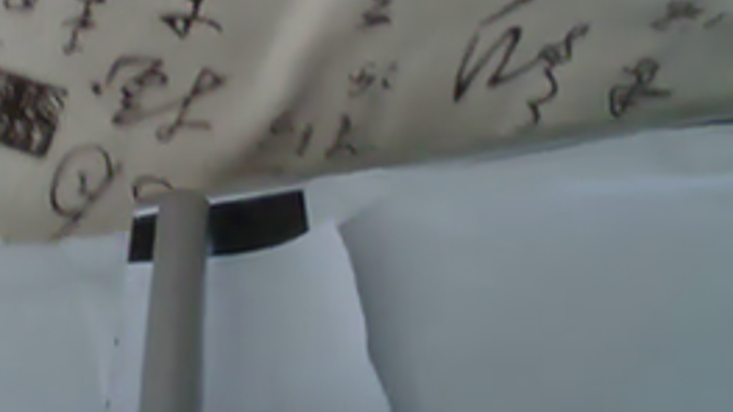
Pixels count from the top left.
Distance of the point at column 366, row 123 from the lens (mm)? 436
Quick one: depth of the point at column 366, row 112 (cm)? 43.4
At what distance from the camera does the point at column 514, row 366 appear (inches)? 12.9
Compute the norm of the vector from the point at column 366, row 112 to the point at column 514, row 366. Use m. 0.134
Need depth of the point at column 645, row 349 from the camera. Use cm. 33.1
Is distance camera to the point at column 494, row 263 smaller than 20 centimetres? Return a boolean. false
